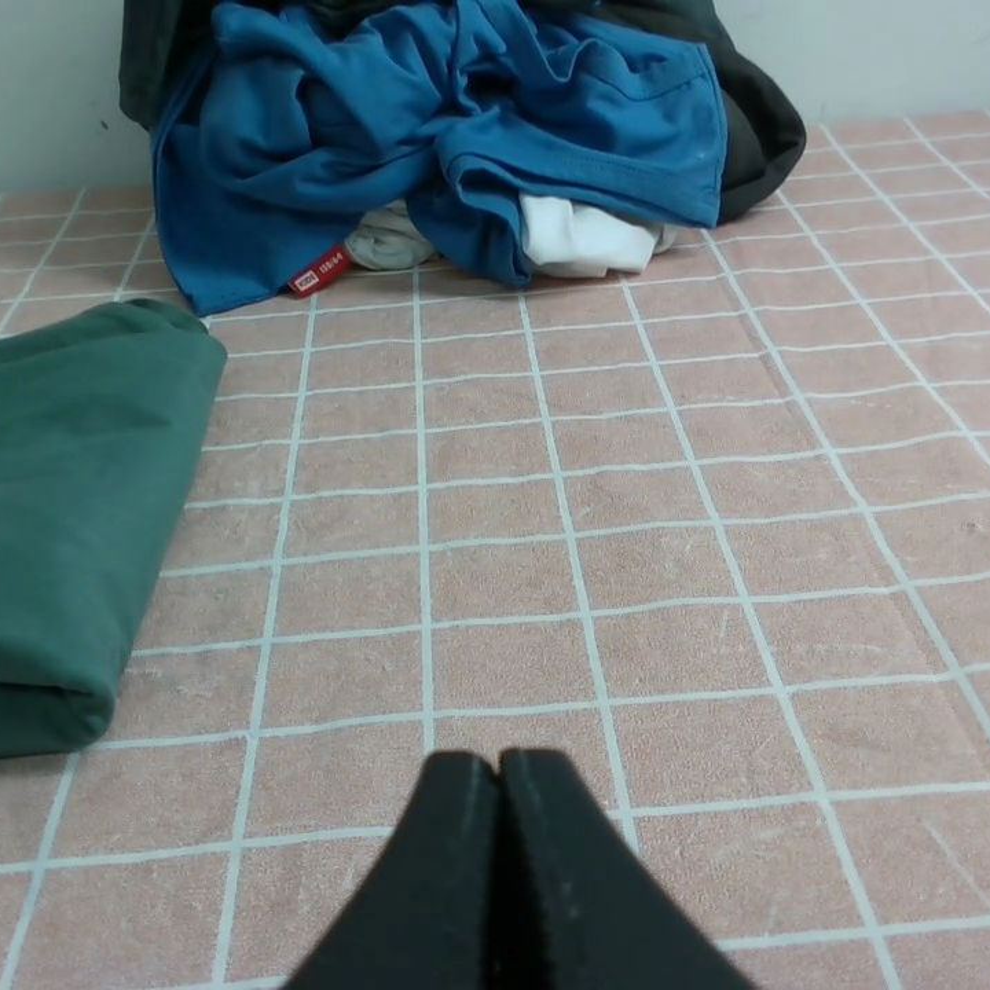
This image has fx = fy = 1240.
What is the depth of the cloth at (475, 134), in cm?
58.3
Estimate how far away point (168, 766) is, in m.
0.34
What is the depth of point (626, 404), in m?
0.49
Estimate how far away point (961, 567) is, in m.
0.39
